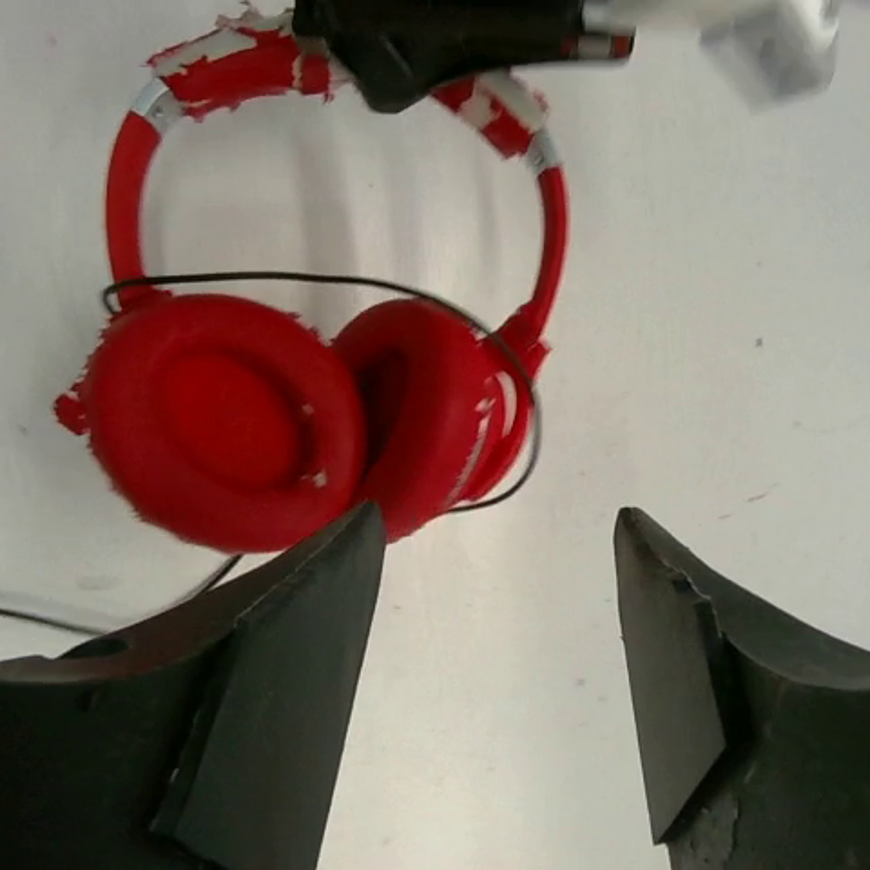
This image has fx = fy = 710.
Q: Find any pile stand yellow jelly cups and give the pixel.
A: Not visible.
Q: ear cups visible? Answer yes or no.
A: Yes.
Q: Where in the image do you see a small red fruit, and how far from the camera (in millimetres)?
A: Not in this picture.
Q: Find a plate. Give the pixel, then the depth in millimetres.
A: Not in this picture.
